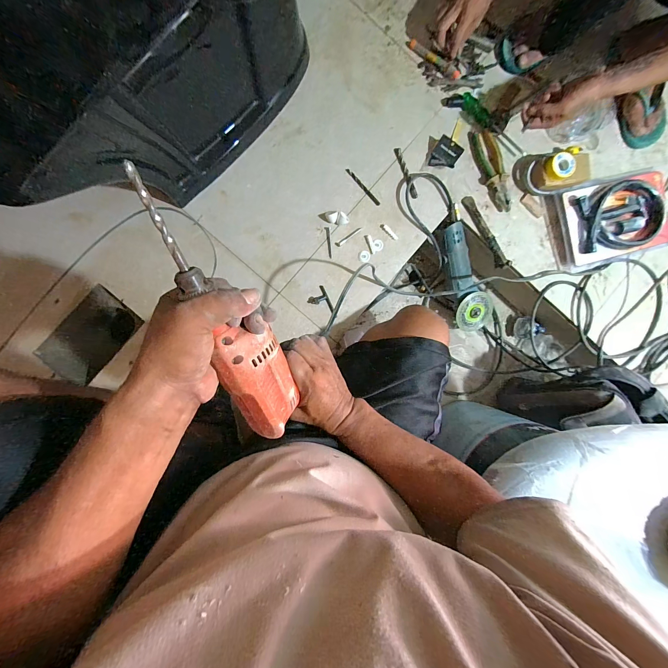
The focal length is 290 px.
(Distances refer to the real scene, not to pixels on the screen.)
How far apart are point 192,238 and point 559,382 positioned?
2.821ft

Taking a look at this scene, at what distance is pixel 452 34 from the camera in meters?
0.616

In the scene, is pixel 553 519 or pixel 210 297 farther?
pixel 553 519

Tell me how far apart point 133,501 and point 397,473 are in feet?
0.921

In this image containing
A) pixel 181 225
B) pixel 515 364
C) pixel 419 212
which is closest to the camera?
pixel 181 225

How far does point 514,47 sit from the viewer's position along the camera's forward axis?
664mm

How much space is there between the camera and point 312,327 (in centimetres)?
64.5

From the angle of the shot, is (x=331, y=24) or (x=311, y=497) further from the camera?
(x=331, y=24)

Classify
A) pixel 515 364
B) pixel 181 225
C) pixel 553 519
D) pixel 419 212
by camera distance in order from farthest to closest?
1. pixel 515 364
2. pixel 419 212
3. pixel 181 225
4. pixel 553 519

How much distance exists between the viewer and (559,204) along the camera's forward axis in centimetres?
66.9

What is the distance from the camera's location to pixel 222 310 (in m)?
0.241

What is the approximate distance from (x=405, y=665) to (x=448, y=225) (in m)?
0.719

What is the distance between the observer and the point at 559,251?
0.687 metres

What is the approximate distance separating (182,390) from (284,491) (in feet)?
0.472

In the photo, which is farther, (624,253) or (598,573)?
(624,253)

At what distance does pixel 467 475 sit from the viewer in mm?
351

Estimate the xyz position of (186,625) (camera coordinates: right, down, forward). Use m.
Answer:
(-0.086, 0.169, 0.170)

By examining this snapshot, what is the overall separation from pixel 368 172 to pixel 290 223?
213mm

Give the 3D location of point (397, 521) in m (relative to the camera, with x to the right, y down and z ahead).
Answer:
(0.070, 0.207, 0.323)

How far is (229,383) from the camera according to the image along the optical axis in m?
0.292

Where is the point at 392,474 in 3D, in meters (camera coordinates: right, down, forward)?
(0.074, 0.179, 0.373)

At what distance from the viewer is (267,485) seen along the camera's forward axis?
294mm

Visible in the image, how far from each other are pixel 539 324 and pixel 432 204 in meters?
0.415
